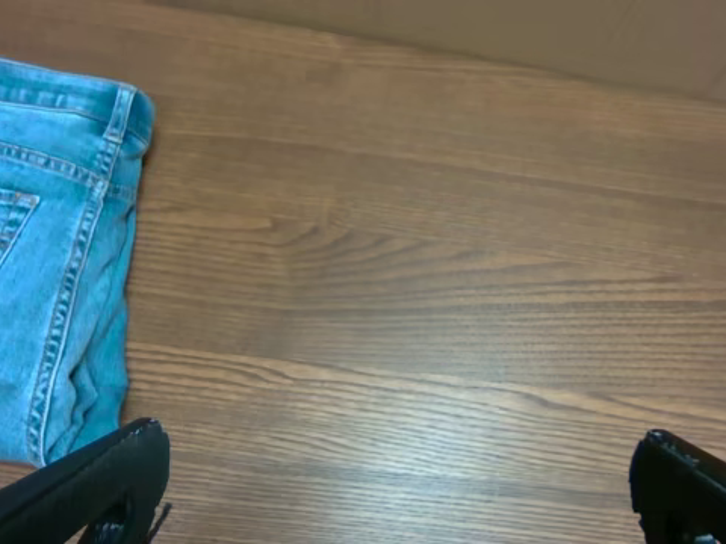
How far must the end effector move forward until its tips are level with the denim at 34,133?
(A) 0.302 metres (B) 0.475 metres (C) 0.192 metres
A
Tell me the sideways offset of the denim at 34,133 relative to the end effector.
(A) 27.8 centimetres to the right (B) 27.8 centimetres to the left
B
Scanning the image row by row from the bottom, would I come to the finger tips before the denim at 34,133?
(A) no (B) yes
B
